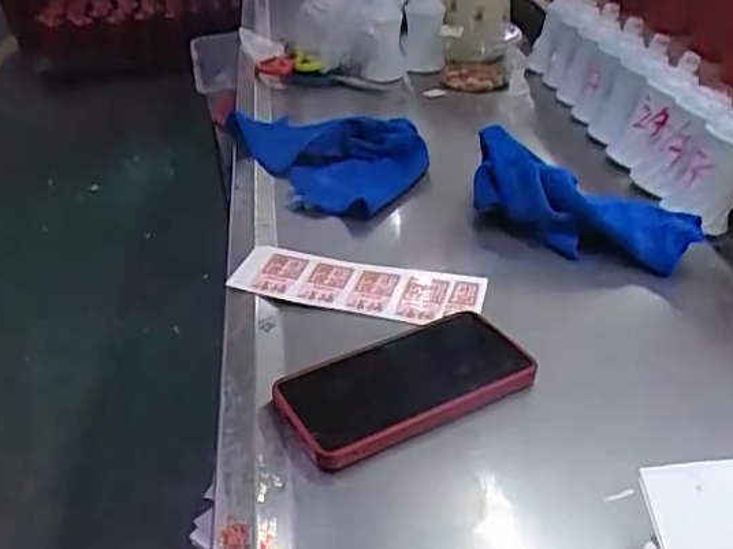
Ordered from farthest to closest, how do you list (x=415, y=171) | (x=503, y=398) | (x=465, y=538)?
(x=415, y=171), (x=503, y=398), (x=465, y=538)

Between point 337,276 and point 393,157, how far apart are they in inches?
9.56

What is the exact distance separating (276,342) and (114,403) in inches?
50.93

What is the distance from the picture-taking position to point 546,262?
27.56 inches

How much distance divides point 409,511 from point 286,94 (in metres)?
0.79

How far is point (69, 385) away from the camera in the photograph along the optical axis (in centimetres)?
173.1

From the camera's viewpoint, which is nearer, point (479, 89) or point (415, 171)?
point (415, 171)

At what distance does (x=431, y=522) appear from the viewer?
0.43m

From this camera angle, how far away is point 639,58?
0.90 meters

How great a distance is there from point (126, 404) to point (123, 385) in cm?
4.5

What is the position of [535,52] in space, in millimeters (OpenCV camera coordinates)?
(247, -326, 1138)

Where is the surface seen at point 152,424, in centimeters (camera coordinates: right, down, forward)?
(-48.0, 33.6, 169.5)

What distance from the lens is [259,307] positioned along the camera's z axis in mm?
600

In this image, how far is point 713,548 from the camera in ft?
1.27

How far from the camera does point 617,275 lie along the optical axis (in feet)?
2.21

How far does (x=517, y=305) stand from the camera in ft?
2.30

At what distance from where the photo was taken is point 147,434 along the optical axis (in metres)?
1.68

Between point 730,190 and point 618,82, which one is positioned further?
point 618,82

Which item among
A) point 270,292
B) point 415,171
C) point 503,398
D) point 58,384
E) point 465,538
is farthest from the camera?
point 58,384

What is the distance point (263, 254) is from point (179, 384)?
1.14 meters

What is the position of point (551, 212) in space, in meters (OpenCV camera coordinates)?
(0.168, -0.056, 0.704)

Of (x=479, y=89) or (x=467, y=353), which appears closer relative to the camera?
(x=467, y=353)

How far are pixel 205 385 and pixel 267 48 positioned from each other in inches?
32.97
